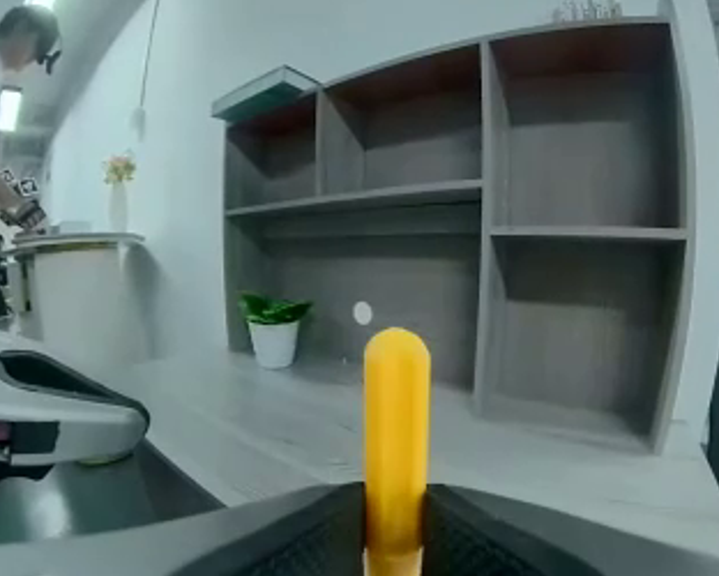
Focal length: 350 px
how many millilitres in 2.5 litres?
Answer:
There are 2500 millilitres in 2.5 litres.
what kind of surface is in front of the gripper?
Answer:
A pale wood-look desktop
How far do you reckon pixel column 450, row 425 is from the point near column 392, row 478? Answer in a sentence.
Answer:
The distance is about 16.0 inches.
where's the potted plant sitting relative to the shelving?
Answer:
It's on the desktop in the lower left part of the shelving unit.
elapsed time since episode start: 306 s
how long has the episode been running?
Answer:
It has been running for 306 seconds.
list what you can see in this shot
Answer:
Yellow rounded object, gripper jaws, potted plant, grey shelves, vase of flowers, part of a white robot arm
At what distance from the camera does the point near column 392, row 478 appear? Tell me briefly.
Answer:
About 3.9 inches.
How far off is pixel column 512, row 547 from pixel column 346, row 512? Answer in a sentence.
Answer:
They're about 2.0 inches apart.
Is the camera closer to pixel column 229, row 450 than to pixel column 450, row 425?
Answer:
yes
